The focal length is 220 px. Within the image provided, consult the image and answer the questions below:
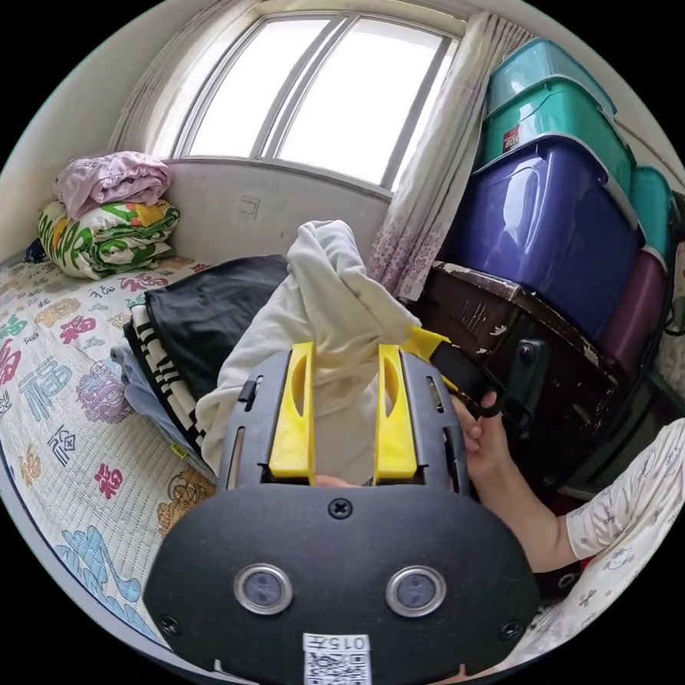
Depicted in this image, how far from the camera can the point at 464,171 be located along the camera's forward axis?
0.80 metres

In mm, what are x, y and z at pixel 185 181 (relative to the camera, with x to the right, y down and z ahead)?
(-1161, -1175, 1073)

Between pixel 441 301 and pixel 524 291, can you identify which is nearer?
pixel 524 291

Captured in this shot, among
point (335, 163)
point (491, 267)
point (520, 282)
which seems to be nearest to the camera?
point (520, 282)

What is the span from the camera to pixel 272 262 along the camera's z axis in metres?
0.54

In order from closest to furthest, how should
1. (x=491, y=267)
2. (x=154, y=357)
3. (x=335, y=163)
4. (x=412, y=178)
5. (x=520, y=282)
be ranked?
(x=154, y=357) < (x=520, y=282) < (x=491, y=267) < (x=412, y=178) < (x=335, y=163)

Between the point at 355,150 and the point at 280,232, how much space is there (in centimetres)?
84.3

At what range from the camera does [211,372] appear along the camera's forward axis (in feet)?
1.00

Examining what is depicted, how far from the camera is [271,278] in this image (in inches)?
19.10

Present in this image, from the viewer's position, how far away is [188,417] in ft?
0.90

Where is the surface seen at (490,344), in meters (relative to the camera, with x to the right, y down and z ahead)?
(0.374, 0.006, 0.475)

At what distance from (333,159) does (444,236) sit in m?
1.05

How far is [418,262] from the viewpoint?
100.0 centimetres

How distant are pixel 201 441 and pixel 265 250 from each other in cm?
132.5

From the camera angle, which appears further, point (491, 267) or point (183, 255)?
point (183, 255)

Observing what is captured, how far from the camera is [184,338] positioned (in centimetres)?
31.1

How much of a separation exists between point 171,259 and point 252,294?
1.45m

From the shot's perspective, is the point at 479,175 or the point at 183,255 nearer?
the point at 479,175

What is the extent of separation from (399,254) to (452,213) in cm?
35.3

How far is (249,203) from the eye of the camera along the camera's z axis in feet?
3.87

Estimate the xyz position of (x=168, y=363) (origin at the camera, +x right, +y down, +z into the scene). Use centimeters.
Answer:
(-30.2, 3.6, 30.6)

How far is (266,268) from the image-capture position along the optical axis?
1.663ft

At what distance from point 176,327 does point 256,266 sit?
25.3 centimetres
